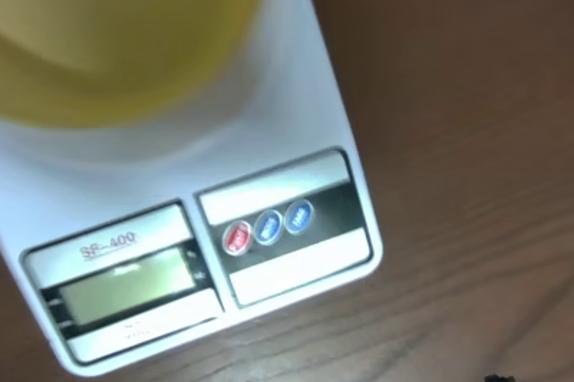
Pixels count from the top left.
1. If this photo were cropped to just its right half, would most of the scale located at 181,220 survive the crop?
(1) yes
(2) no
2
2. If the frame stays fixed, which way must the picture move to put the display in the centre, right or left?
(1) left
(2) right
2
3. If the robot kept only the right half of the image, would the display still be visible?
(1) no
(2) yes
1
